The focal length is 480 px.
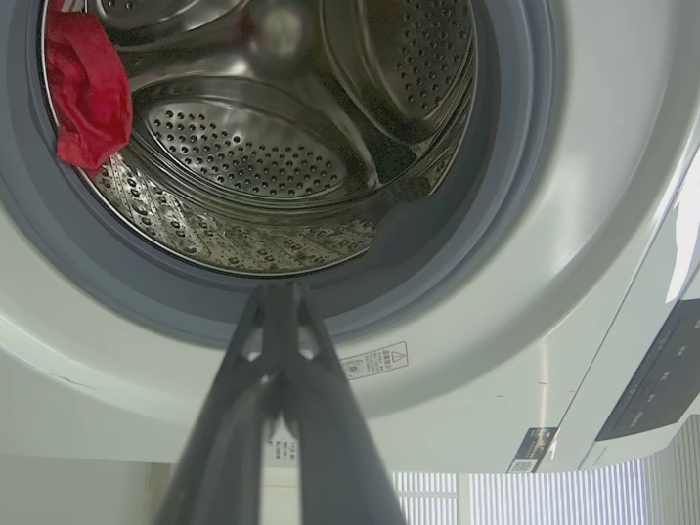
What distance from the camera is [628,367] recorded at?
394 millimetres

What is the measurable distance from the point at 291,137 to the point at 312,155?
0.041 metres

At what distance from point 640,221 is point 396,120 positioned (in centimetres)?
40.0

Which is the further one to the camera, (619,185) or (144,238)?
(144,238)

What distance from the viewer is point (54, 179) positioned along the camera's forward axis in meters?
0.321

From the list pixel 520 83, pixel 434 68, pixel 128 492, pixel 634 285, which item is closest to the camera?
pixel 520 83

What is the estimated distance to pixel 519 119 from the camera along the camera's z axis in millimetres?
289

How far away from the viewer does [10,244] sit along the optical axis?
313 mm

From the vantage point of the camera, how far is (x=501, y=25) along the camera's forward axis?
0.855 feet

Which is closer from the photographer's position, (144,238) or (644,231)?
(644,231)

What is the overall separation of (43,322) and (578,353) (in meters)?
0.410

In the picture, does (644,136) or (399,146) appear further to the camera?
(399,146)

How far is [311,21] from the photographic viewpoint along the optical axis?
591 millimetres

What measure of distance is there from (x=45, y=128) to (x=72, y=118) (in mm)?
28

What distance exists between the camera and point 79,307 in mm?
347

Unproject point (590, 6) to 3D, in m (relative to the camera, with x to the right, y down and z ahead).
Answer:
(0.122, -0.131, 0.260)

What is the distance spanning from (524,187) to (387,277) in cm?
11.3

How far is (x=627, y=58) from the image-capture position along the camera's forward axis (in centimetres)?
27.5

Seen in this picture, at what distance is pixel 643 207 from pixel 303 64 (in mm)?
450

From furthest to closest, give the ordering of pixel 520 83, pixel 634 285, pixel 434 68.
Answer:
pixel 434 68 > pixel 634 285 > pixel 520 83

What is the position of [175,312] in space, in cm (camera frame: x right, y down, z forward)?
(-13.3, 3.8, 35.4)

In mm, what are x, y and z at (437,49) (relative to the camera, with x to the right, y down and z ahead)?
(104, -259, 604)

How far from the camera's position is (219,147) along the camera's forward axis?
26.90 inches
